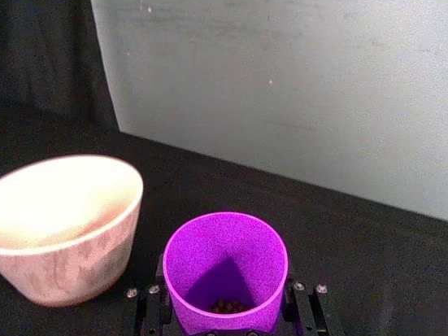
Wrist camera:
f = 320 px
Query: Planning a pinch grasp on the bowl: how wide is it? A rough figure will do. Spell it out.
Result: Thirteen centimetres
Query: which of the bowl and the cup does the camera see from farther away
Result: The bowl
